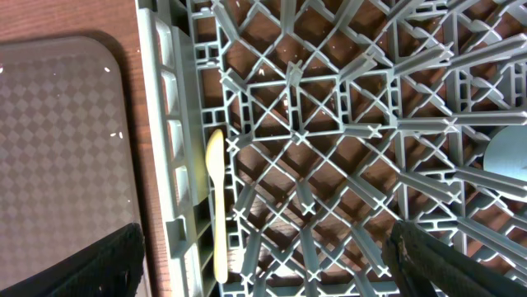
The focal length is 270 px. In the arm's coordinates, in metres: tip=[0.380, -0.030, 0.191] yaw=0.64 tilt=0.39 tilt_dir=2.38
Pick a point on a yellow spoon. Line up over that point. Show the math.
Yellow spoon: pixel (215, 161)
Spot straight below the gripper: (274, 170)
Offset right in the image ≈ -0.058 m
Offset up in the image ≈ 0.013 m
Image right, in the arm's axes = (cos(yaw), sin(yaw)) = (cos(0.64), sin(0.64)) = (0.802, 0.597)
Image up, in the arm's axes = (-sin(yaw), cos(yaw)) = (-0.597, 0.802)
Move = offset right × image right + offset up × image up = -0.058 × (0.802, 0.597) + 0.013 × (-0.597, 0.802) = (-0.054, -0.024) m
Target = tip + move = (0.380, -0.030) + (-0.054, -0.024) = (0.326, -0.054) m
Distance to move = √((-0.054)² + (-0.024)²) = 0.059 m
Lined up to begin with (within 0.02 m)? 0.059 ≥ 0.02, so no
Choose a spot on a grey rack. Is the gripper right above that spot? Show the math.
Grey rack: pixel (174, 61)
Spot straight below the gripper: (274, 170)
Offset right in the image ≈ -0.085 m
Offset up in the image ≈ 0.102 m
Image right, in the arm's axes = (cos(yaw), sin(yaw)) = (cos(0.64), sin(0.64)) = (0.802, 0.597)
Image up, in the arm's axes = (-sin(yaw), cos(yaw)) = (-0.597, 0.802)
Move = offset right × image right + offset up × image up = -0.085 × (0.802, 0.597) + 0.102 × (-0.597, 0.802) = (-0.129, 0.031) m
Target = tip + move = (0.380, -0.030) + (-0.129, 0.031) = (0.251, 0.001) m
Distance to move = √((-0.129)² + 0.031²) = 0.133 m
Lined up (within 0.02 m)? 0.133 ≥ 0.02, so no
